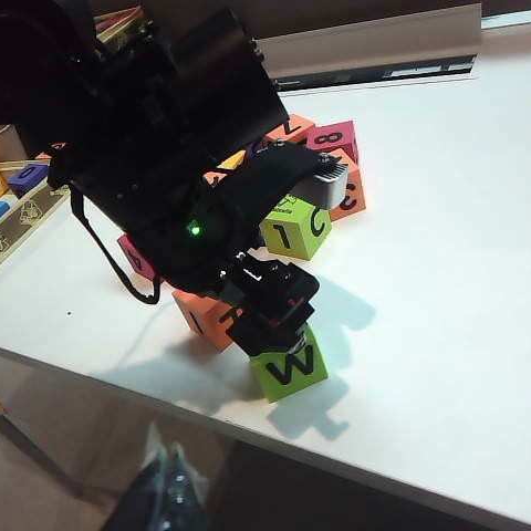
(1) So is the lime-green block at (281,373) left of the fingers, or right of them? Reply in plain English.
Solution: Right for the lime-green block at (281,373).
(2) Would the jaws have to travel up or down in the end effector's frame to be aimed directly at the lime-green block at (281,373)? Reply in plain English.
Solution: The gripper should go down.
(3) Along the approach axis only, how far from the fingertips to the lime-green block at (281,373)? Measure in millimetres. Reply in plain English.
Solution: 220 mm along the approach axis.
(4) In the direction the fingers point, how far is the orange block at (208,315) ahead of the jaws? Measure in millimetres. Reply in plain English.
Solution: 280 mm from the fingertips.
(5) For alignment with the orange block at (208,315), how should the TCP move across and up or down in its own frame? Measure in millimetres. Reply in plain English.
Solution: The gripper should go 1 mm left and 180 mm down.
